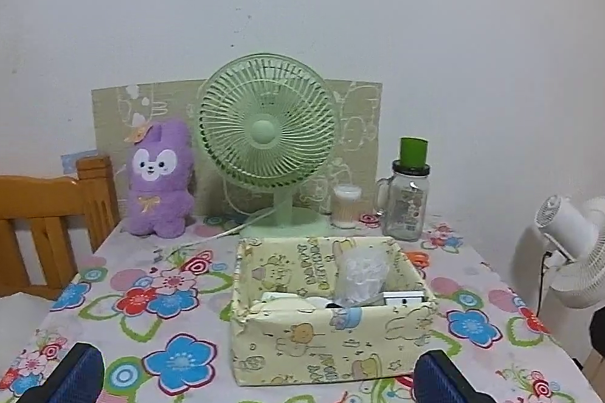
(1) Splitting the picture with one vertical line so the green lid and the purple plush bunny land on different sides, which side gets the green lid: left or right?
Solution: Right
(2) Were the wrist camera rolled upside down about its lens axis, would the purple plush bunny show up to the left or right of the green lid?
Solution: Right
